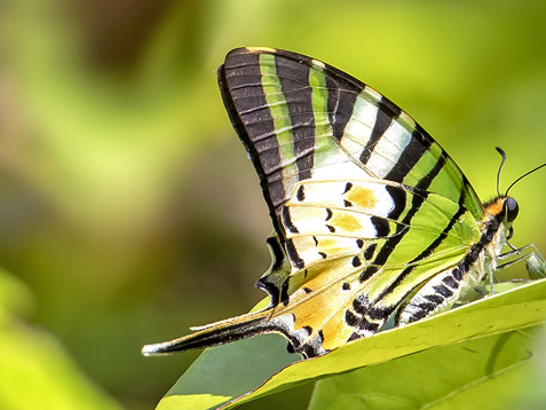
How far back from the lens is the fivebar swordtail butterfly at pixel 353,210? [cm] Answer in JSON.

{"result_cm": 17.3}

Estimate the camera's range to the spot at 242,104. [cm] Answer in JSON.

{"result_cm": 16.5}

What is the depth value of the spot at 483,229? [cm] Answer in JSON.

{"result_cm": 18.1}

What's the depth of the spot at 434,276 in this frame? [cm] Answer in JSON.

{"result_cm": 17.8}

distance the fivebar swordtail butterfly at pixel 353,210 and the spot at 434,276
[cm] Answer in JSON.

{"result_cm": 1.6}

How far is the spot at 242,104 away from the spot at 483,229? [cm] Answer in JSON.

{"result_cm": 4.0}

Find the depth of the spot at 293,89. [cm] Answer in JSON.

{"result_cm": 16.7}

